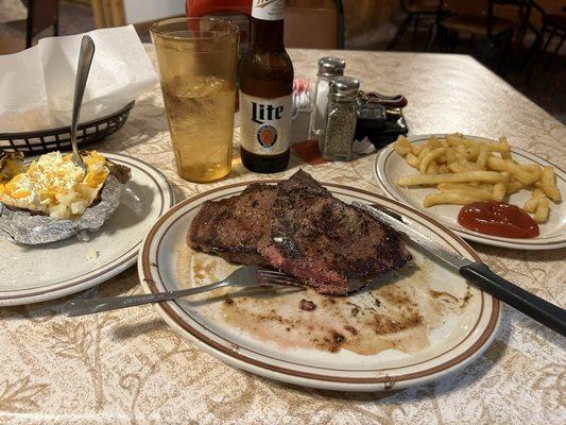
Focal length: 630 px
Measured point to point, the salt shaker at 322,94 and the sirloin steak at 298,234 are 24.1 cm apart.
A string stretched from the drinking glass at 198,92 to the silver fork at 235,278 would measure 21.3 cm.
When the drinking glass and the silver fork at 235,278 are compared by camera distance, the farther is the drinking glass.
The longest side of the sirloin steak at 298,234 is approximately 17.8 cm.
